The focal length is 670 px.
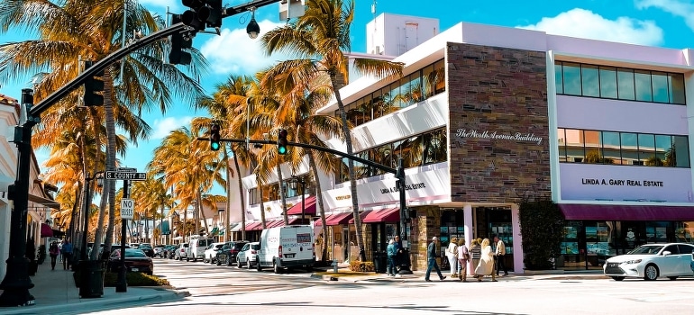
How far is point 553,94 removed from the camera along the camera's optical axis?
3138 cm

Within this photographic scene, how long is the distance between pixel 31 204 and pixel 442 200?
2061cm

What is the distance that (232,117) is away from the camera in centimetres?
4750

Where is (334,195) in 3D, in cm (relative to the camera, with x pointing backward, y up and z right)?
(-4288, -245, -78)

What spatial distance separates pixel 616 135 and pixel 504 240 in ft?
24.7

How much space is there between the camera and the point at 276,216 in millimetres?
54844

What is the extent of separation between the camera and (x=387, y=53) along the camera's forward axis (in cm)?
4575

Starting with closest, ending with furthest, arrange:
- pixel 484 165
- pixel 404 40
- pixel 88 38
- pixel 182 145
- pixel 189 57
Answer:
pixel 189 57
pixel 88 38
pixel 484 165
pixel 404 40
pixel 182 145

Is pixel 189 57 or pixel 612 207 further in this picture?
pixel 612 207

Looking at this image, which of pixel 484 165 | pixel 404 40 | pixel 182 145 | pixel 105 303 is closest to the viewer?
pixel 105 303

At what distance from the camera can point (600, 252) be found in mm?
31969

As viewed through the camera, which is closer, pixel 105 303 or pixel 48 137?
pixel 105 303

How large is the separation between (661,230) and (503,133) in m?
9.86

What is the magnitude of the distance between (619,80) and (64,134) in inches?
1378

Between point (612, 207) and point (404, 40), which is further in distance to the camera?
point (404, 40)

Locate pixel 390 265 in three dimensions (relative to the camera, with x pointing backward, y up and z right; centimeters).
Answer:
(-2789, -447, 182)

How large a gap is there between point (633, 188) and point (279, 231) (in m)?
17.5

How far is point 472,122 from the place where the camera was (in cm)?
2992

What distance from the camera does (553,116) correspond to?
3122 cm

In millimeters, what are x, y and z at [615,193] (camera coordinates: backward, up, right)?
(-32062, -1742, 12800)

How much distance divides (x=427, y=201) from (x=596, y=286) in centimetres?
1101

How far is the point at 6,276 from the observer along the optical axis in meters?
16.0

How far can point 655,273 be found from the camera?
78.9ft
